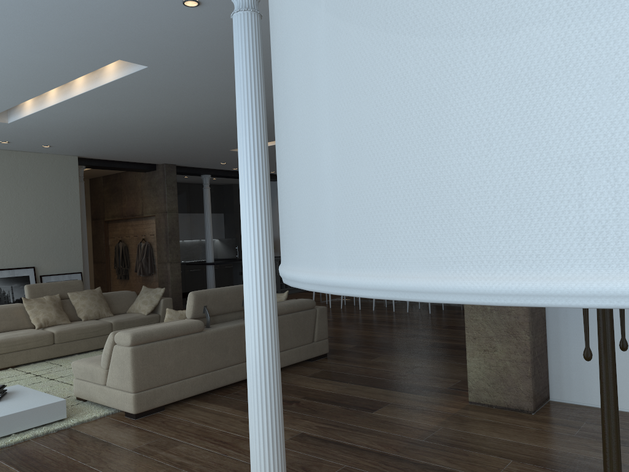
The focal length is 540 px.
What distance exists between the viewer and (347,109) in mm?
389

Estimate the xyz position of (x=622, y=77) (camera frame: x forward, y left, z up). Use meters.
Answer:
(0.28, -0.16, 0.08)

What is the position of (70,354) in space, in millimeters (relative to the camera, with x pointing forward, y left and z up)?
(7097, 3181, -1549)

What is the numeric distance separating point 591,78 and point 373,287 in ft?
0.59

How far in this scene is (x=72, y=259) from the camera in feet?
30.5

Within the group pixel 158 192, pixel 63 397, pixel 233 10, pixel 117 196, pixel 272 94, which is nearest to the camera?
pixel 233 10

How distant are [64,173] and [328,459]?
7659 mm

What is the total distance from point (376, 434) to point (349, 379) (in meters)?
1.48

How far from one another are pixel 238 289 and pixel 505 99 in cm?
530

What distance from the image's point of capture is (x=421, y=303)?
34.6 feet

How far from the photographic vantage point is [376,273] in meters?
0.37

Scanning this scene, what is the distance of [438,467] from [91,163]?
867cm

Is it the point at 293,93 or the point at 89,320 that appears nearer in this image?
the point at 293,93

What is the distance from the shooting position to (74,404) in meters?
4.84

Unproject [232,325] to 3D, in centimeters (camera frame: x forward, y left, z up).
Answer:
(524, 79, -86)

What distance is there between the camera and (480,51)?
1.03ft

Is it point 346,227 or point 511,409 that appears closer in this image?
point 346,227

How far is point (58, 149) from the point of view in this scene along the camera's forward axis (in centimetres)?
869

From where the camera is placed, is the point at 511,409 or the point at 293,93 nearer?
the point at 293,93

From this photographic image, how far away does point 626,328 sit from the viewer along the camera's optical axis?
13.2 feet

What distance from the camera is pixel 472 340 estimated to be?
4348mm

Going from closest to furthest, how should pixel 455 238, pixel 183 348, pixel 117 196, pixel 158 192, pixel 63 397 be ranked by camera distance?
pixel 455 238 → pixel 183 348 → pixel 63 397 → pixel 158 192 → pixel 117 196

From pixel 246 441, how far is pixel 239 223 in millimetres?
11844
